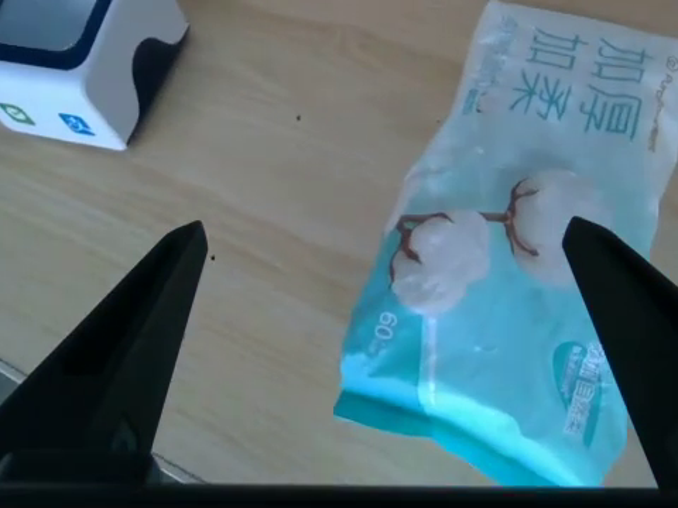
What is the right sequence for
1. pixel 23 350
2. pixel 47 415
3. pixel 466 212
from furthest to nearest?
1. pixel 23 350
2. pixel 466 212
3. pixel 47 415

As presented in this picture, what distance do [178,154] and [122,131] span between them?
0.118 ft

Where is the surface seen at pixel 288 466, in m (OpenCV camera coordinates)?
(-0.024, 0.103, 0.223)

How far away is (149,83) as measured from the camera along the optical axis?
299mm

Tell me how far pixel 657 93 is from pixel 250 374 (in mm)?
232

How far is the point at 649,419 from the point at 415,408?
0.102 metres

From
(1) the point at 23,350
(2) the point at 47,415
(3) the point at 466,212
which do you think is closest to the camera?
(2) the point at 47,415

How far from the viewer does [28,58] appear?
264mm

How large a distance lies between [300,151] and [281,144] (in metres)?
0.013

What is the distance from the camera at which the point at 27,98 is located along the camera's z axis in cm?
27.5

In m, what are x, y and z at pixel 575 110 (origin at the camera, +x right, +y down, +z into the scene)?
(0.103, -0.062, 0.197)

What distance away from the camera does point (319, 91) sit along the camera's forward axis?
286 millimetres

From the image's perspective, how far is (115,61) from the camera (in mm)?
272

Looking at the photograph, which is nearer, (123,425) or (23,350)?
(123,425)

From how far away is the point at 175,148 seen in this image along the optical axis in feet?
0.965

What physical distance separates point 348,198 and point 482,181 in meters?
0.089

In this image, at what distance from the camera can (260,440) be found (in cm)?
22.9

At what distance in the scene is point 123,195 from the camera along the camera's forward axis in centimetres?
29.0

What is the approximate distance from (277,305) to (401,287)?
88mm

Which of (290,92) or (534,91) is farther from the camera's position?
(290,92)

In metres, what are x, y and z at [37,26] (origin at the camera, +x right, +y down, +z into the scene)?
(-0.173, -0.131, 0.270)

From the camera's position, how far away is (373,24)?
0.286m

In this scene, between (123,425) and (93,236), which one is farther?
(93,236)
